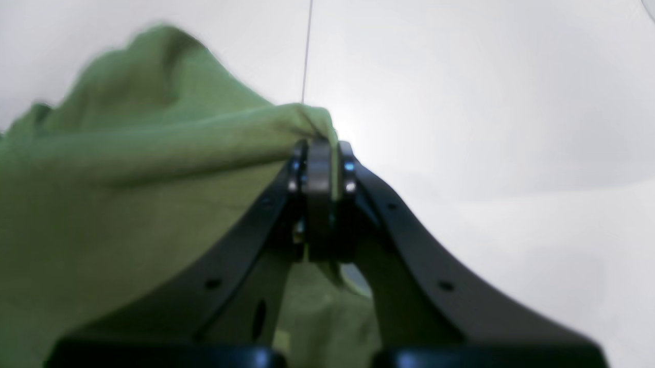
**Question:** Give me the depth of pixel column 492, row 74. I need it in mm.
**Answer:** 205

**Question:** Give me the depth of pixel column 639, row 150. I need it in mm.
**Answer:** 203

**Question:** Give me the depth of pixel column 480, row 124. I need it in mm.
**Answer:** 204

**Question:** Give me the depth of pixel column 585, row 77. I need it in mm.
**Answer:** 205

**Question:** Give me the depth of pixel column 489, row 56. I need it in mm.
**Answer:** 206

